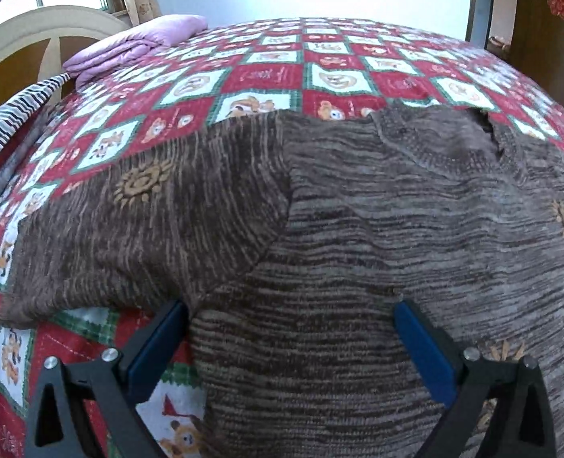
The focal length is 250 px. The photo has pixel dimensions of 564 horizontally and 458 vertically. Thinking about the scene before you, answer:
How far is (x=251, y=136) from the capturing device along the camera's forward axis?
164 millimetres

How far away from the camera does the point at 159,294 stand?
0.106 metres

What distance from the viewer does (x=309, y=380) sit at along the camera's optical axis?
84 mm

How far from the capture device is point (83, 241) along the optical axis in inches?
5.49

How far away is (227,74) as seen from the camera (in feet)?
0.934

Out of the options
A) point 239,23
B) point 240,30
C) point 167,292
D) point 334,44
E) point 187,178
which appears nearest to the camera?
point 167,292

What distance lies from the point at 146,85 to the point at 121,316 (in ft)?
1.380

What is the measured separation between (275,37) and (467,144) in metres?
0.509

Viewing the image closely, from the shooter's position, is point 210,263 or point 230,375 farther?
point 210,263

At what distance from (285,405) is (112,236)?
145 millimetres

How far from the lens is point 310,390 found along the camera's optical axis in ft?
0.269

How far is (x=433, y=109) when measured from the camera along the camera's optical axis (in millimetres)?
202

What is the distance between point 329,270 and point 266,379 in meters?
0.054

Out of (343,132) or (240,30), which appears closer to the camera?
(343,132)

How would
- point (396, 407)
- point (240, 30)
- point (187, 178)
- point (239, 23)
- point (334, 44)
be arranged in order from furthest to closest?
point (239, 23) → point (240, 30) → point (334, 44) → point (187, 178) → point (396, 407)

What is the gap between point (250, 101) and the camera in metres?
0.229

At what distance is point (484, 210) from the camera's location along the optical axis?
4.85 inches

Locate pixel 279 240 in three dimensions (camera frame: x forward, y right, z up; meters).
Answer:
(0.116, -0.001, -0.006)

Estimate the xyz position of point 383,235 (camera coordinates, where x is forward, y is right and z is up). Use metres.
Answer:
(0.121, 0.053, -0.003)

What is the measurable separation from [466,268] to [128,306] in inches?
7.20

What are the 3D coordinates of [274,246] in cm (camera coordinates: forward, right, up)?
(11.5, -0.4, -0.8)

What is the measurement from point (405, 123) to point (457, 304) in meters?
0.160

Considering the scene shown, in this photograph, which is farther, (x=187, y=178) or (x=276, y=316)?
(x=187, y=178)
